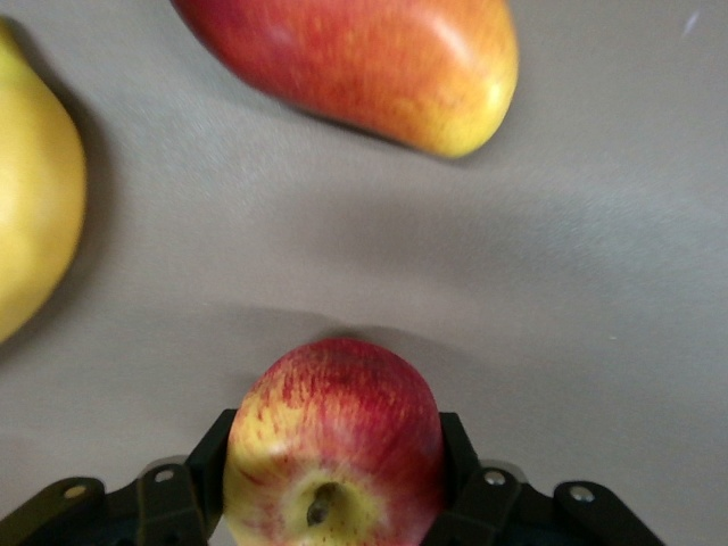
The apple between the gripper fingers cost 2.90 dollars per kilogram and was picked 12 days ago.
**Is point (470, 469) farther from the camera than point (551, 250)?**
No

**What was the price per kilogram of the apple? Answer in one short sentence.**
The apple cost 2.90 dollars per kilogram.

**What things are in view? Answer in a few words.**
An apple, a mango-like fruit, a yellow fruit, gripper fingers, a grey surface.

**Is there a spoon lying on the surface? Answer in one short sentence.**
No, there is no spoon in view.

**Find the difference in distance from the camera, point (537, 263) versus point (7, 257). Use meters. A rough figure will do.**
About 0.04 meters.

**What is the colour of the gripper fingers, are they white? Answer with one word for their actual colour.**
Black

